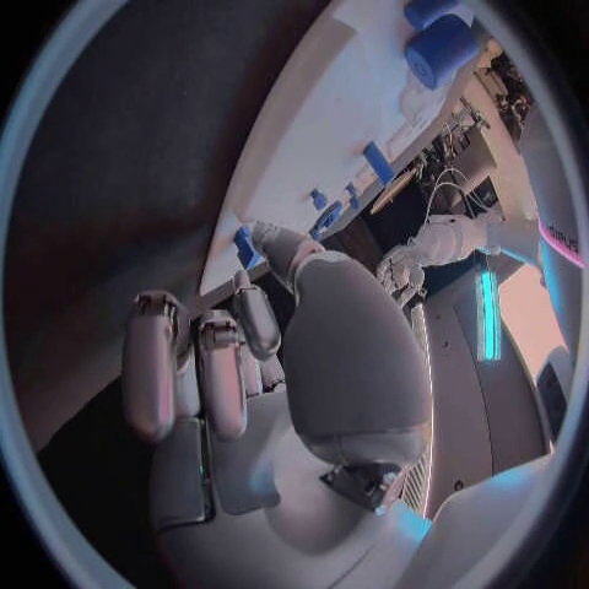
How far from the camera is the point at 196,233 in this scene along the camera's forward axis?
4.12 inches

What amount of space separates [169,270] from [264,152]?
9.9cm

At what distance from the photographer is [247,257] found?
0.129 meters

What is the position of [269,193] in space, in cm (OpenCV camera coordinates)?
(-1.4, -5.4, 10.2)

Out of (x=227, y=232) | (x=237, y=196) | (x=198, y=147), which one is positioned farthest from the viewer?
(x=227, y=232)

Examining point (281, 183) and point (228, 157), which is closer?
point (228, 157)

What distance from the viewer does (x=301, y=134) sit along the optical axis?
2.80 inches

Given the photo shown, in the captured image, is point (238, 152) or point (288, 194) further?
point (288, 194)

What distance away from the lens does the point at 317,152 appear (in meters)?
0.096

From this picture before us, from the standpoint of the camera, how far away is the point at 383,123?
116 millimetres

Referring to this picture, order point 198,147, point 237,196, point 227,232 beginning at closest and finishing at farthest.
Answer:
point 198,147
point 237,196
point 227,232

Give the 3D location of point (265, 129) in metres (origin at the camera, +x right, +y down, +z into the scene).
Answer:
(-0.012, -0.064, 0.065)

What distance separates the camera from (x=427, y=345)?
1.799 m

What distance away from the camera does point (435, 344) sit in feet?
5.595

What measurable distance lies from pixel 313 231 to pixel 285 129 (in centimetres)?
24.6

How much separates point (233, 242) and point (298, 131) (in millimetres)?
95

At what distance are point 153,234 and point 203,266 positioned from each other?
0.243 feet

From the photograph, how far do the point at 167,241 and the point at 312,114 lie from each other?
4.01 inches

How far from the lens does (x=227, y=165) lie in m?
0.078

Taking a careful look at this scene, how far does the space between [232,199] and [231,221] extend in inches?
0.81

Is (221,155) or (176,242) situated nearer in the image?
(221,155)

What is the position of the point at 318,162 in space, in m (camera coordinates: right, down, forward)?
(0.022, -0.080, 0.110)

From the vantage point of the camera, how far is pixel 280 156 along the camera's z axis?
7.7 centimetres
